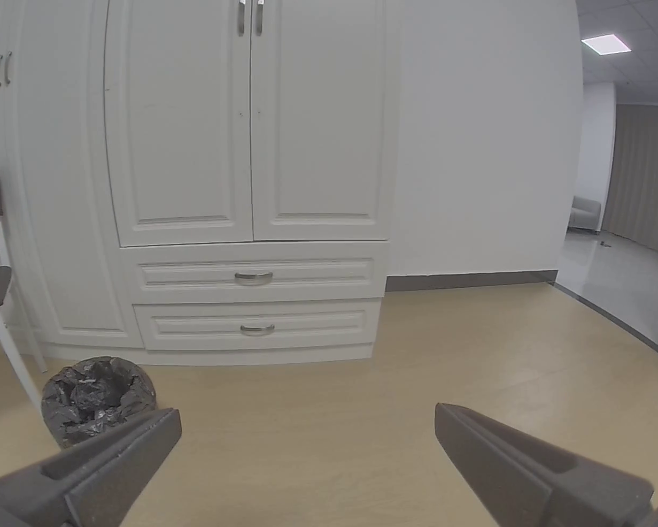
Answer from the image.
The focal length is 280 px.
Is the point at (81, 277) nearer to the point the photo was taken from than the point at (92, 110)? Yes or no?

No.

what depth is the point at (193, 232) at

70.1 cm.

I'm wondering how far the point at (92, 110) is from the point at (81, 277).

50.1 cm.

What's the camera depth reading for the point at (316, 143)?

68.9 cm.

Does the point at (360, 497) sit beyond the 84 cm mark from the camera? Yes or no?

No.

Range to the point at (95, 211)?

61.7 cm.

